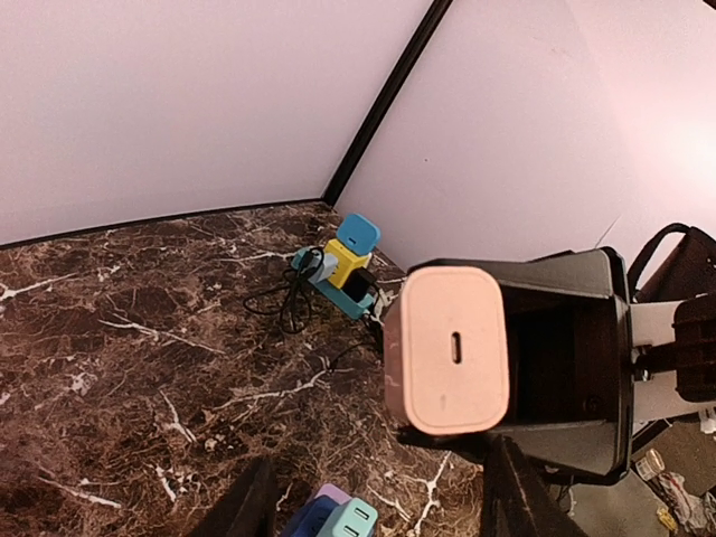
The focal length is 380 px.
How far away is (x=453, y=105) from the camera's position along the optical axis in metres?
0.816

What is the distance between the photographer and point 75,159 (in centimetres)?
43.6

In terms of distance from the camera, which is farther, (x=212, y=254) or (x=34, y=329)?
(x=212, y=254)

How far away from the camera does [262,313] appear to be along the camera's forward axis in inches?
21.83

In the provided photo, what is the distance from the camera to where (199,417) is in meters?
0.385

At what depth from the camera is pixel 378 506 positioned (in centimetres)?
39.8

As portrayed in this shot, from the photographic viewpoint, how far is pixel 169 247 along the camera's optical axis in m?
0.568

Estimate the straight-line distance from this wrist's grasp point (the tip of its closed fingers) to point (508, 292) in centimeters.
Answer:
7.3

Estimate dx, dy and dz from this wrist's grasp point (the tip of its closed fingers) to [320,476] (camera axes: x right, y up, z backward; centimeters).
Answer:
(-3.5, -18.3, -30.7)

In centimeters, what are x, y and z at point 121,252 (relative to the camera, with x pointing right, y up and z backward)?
(-34.1, 2.7, -50.7)

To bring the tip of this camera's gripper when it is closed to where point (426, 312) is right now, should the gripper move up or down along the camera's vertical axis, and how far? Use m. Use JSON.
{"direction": "up", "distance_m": 0.043}

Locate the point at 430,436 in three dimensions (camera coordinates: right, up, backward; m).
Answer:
(0.021, -0.043, -0.091)

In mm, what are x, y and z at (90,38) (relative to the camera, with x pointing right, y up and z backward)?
(-320, 286, -339)

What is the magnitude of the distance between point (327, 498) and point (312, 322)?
30.0 centimetres

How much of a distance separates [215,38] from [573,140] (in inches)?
27.72

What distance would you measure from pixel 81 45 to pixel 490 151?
2.593 ft

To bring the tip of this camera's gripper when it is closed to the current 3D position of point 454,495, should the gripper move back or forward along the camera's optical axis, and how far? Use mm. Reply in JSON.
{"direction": "back", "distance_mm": 26}

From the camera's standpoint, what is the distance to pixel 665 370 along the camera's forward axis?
4.32 inches

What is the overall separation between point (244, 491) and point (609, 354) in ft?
0.432

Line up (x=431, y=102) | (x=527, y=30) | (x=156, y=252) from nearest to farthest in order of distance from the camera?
(x=156, y=252) → (x=527, y=30) → (x=431, y=102)

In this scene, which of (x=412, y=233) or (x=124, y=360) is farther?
(x=412, y=233)

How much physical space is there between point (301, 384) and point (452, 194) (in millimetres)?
582

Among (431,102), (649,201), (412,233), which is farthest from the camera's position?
(412,233)

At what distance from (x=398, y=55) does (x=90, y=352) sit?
878 mm

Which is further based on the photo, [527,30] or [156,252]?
[527,30]

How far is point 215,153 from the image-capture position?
65.0 centimetres

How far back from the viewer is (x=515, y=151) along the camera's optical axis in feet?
2.490
